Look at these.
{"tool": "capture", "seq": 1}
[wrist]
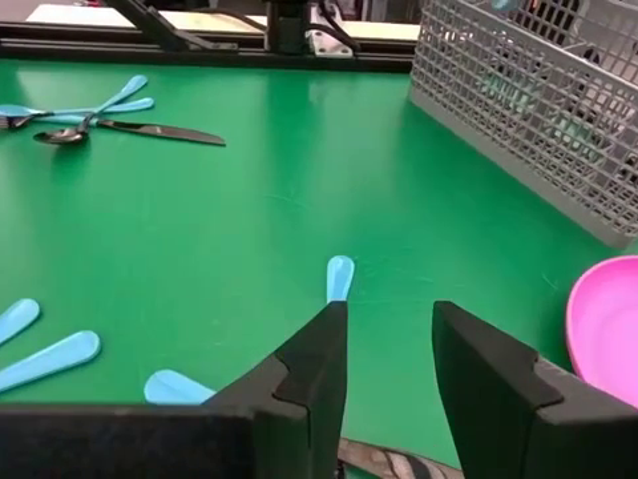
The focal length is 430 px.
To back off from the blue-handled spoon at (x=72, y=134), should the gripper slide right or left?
Right
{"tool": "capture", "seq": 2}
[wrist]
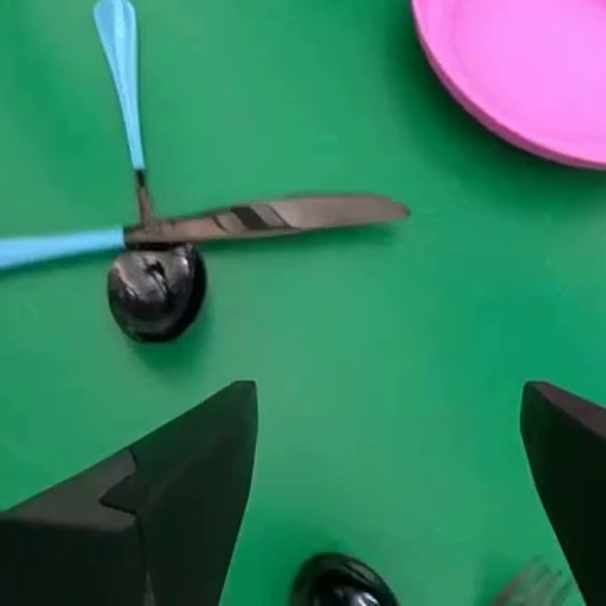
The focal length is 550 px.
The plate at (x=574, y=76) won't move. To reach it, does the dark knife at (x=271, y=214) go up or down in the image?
Up
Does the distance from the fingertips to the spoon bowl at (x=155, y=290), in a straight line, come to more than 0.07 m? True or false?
True
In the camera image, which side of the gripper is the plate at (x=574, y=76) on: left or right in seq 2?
Right
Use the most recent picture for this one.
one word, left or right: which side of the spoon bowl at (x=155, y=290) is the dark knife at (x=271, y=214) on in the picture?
Right
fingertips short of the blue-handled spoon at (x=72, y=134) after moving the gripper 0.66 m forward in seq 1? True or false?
False
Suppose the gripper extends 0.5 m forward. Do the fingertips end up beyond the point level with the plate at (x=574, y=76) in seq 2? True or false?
True
